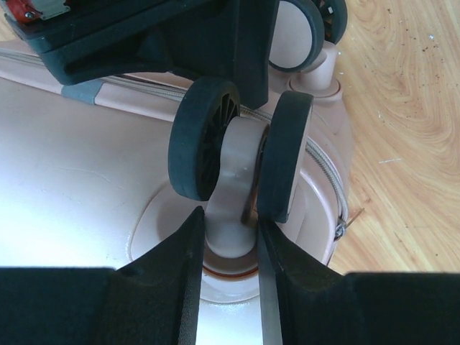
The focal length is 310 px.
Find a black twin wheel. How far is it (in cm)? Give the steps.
Location: (203, 140)
Edge pixels: (180, 195), (219, 77)
Size in the image = sqrt((219 - 180)^2 + (195 - 77)^2) = 124 px
True size ≈ 4.7 cm
Distance from the camera = focal length * true size / size in the image = 310 * 4.7 / 124 = 11.8 cm
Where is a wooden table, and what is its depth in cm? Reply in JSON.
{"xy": [445, 144], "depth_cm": 27.8}
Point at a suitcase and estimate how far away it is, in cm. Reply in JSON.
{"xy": [36, 180], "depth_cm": 19.5}
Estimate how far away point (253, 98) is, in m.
0.18
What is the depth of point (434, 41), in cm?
22.9
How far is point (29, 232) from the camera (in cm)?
20.2
